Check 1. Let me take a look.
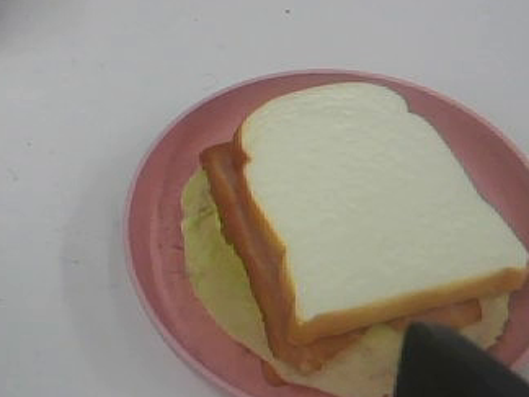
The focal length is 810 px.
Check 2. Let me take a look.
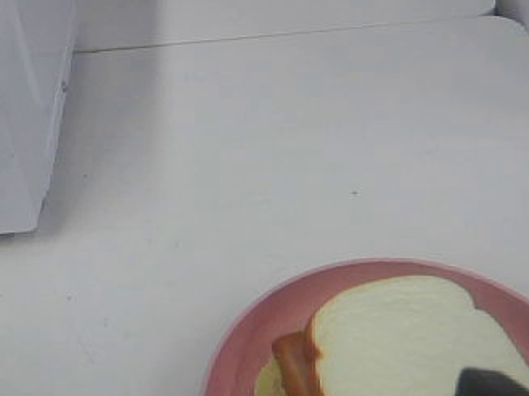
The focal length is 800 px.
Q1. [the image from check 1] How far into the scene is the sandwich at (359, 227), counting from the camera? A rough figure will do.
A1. The depth of the sandwich at (359, 227) is 15 in.

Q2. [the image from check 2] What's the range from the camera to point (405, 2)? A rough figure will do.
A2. The range from the camera to point (405, 2) is 30 in.

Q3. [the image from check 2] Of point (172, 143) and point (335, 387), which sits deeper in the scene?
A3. Of point (172, 143) and point (335, 387), the one sitting further away is point (172, 143).

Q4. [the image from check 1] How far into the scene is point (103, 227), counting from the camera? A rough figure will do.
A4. The camera sees point (103, 227) at a depth of 17 in.

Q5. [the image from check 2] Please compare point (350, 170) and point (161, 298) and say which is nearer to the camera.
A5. Comparing how far point (350, 170) and point (161, 298) are from the camera, the nearer is point (161, 298).

